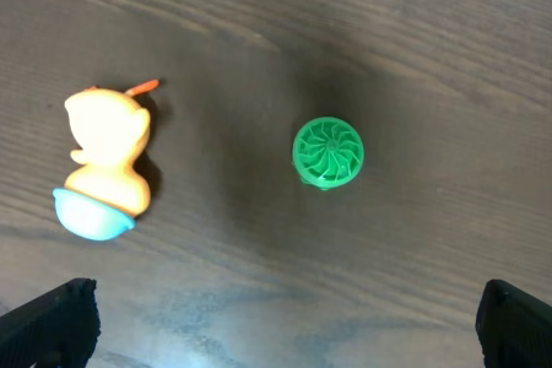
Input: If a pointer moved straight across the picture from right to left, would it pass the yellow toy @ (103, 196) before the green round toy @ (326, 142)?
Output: no
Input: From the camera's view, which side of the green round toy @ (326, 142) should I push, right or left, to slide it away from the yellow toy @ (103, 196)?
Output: left
